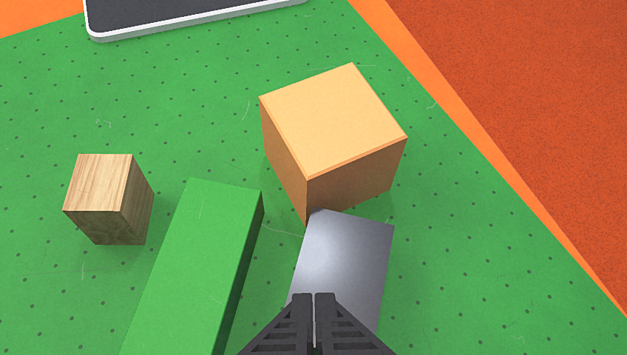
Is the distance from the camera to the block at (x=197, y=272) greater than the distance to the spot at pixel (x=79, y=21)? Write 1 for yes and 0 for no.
0
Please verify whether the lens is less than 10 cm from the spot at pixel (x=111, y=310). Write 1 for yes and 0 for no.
0
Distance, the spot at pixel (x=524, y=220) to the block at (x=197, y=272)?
About 0.170 m
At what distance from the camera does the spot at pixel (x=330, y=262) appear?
About 0.204 m
